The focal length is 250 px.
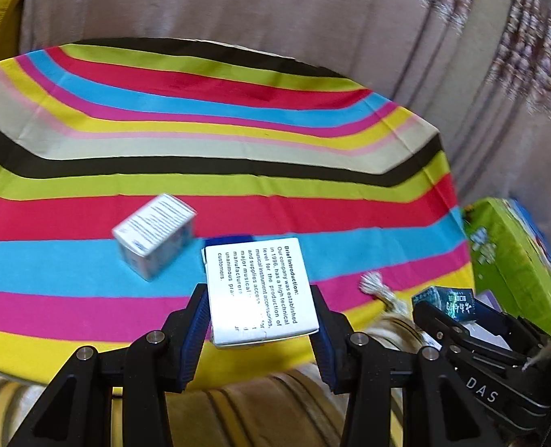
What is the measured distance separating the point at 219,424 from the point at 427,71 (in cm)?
86.0

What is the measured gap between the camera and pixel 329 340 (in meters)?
0.08

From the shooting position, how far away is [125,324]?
0.522 feet

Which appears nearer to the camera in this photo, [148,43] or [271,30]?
[148,43]

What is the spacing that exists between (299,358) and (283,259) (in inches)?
5.35

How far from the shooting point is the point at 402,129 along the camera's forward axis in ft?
1.60

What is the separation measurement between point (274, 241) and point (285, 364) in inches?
5.35

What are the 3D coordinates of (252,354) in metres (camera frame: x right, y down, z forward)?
(-0.017, 0.105, 0.179)

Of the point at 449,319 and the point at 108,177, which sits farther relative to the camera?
the point at 108,177

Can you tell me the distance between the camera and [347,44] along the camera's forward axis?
51.0 centimetres

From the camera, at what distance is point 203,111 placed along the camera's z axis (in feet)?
1.51

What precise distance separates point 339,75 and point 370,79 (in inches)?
3.92

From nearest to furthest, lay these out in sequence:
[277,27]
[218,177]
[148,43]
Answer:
[218,177] → [148,43] → [277,27]

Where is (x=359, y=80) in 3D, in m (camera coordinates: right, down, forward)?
(0.249, -0.409, 0.602)

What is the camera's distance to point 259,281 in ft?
0.29

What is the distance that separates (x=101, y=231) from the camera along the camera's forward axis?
8.12 inches

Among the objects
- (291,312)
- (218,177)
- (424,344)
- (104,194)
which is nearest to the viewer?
(291,312)

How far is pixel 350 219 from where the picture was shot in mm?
344

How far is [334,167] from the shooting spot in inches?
17.48

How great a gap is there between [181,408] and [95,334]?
10.1cm

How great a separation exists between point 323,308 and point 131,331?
0.15 m

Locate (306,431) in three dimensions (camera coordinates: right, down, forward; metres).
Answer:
(0.018, 0.105, 0.094)
